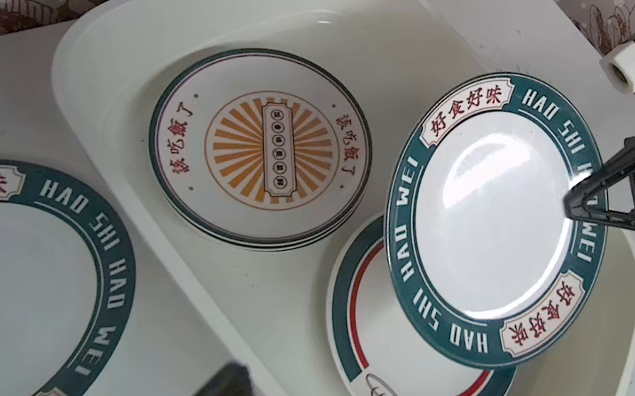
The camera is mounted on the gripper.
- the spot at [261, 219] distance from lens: 0.426 metres
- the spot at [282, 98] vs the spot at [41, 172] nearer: the spot at [41, 172]
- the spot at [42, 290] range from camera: 0.392 metres
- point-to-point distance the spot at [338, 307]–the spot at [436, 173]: 0.163 metres
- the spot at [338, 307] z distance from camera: 0.418 metres
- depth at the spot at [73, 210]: 0.409 metres
